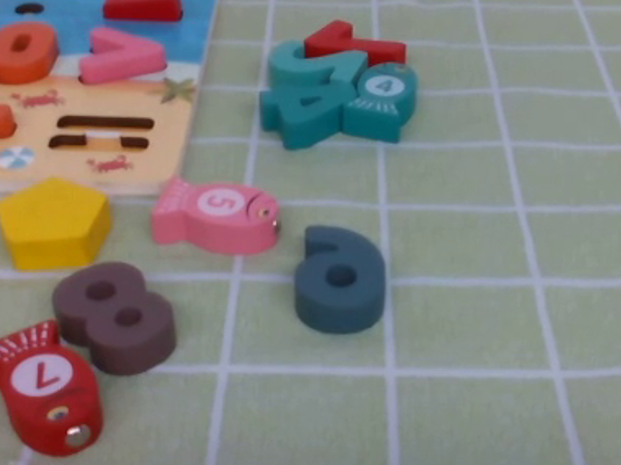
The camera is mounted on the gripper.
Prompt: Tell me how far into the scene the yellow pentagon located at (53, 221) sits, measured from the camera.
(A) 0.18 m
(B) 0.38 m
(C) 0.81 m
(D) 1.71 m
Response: B

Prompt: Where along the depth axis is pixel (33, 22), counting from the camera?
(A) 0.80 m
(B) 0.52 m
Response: B

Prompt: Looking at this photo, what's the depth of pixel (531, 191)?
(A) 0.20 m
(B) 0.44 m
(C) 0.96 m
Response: B

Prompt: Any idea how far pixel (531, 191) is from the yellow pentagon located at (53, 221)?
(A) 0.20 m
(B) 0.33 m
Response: A

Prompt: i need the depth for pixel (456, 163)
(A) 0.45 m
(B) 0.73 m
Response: A

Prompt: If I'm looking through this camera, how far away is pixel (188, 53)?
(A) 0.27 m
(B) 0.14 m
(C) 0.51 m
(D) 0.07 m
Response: C

